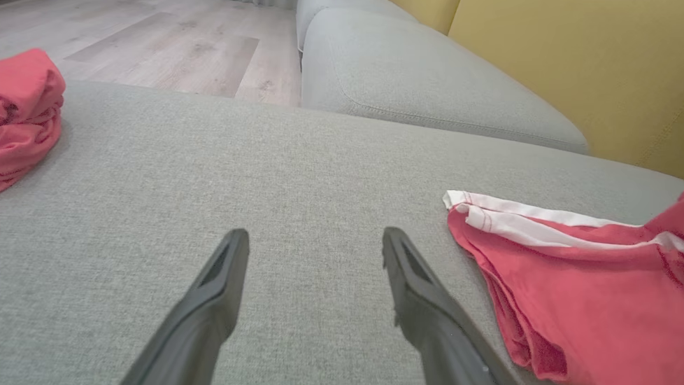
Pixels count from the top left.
Q: Does this frame include the garment?
A: yep
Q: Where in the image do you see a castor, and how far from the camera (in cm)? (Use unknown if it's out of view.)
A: unknown
